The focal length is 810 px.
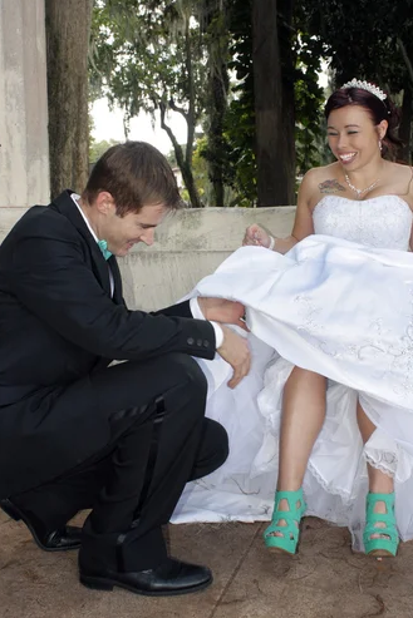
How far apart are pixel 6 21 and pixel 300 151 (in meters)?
8.21

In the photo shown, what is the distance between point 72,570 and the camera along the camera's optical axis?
2.63m

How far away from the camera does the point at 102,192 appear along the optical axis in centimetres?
247

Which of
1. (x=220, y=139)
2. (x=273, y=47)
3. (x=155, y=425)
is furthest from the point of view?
(x=220, y=139)

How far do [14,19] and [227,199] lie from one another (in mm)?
12566

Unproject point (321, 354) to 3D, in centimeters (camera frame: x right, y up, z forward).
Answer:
(39, -15, 273)

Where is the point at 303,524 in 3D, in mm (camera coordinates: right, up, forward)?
(363, -810, 3043)

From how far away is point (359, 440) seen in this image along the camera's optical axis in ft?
9.78

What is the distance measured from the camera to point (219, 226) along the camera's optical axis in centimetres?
451

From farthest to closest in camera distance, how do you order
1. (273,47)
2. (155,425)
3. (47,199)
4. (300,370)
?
1. (273,47)
2. (47,199)
3. (300,370)
4. (155,425)

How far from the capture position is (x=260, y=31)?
9.13 metres

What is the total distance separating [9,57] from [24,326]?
2.42 metres

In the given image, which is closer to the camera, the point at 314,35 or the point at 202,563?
the point at 202,563

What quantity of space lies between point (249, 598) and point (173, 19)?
13405 millimetres

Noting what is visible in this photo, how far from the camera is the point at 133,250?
14.9 ft

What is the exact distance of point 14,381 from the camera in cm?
241

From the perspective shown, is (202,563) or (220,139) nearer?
(202,563)

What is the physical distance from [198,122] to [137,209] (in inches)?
674

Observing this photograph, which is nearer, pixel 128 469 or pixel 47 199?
pixel 128 469

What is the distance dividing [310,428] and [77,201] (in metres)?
1.13

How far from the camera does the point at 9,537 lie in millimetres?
2932

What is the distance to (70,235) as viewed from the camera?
2.39 m

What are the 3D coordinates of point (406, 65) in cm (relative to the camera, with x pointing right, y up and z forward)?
(249, 304, 1008)
